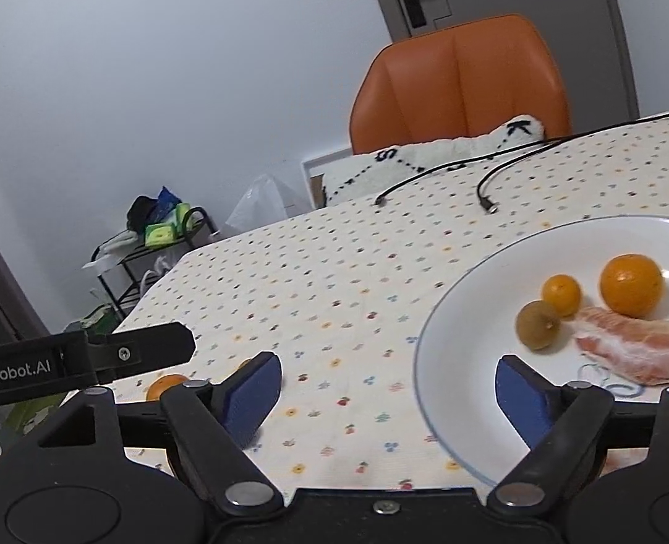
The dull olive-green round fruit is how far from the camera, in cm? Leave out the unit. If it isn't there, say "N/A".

23.2

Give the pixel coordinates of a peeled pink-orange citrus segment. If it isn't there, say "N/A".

(x=651, y=349)

